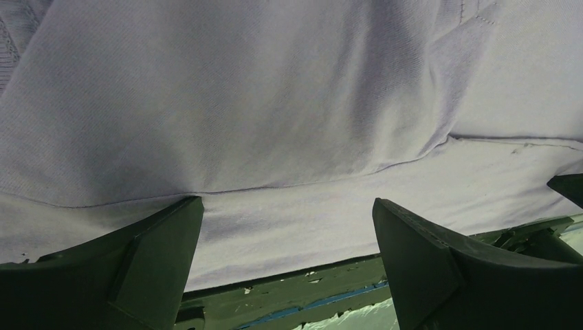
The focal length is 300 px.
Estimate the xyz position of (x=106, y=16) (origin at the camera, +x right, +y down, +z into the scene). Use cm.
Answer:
(-5.3, -4.2, 8.3)

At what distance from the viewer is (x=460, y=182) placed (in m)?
0.25

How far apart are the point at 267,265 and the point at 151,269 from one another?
13.0 centimetres

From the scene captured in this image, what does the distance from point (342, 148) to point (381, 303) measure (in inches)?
12.10

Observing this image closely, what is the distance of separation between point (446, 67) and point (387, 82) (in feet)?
0.14

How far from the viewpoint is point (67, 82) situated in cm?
9.0

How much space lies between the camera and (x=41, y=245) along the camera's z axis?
127 mm

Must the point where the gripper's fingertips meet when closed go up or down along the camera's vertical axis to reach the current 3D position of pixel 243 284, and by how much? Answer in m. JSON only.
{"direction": "down", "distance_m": 0.071}

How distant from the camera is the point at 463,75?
6.49 inches

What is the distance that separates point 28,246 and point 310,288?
213 mm

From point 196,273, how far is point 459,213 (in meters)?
0.25

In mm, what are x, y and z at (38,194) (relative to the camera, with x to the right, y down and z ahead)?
(-94, 11, 109)

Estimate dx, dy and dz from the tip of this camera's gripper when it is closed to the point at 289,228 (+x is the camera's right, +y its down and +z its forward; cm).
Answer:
(0.2, 2.4, 4.8)

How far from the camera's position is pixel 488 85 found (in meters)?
0.18

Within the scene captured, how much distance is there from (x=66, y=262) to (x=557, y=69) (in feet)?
0.92

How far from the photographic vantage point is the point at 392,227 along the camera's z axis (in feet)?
0.40

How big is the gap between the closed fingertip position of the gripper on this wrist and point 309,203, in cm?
4.2

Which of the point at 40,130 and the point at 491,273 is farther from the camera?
the point at 40,130

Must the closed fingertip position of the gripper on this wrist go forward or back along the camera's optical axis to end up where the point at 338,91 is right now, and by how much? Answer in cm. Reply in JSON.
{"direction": "back", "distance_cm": 1.9}

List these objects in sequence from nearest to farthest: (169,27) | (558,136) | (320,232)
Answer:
(169,27)
(320,232)
(558,136)

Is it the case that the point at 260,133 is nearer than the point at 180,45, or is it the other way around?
the point at 180,45

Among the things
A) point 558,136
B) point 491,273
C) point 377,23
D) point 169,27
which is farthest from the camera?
point 558,136

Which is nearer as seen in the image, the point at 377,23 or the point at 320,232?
the point at 377,23

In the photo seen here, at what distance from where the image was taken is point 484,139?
21.9cm

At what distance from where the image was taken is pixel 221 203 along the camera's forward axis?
0.15 metres

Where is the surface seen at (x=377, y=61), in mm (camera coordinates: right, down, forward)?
(38, -45, 129)

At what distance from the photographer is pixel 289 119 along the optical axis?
0.13 metres
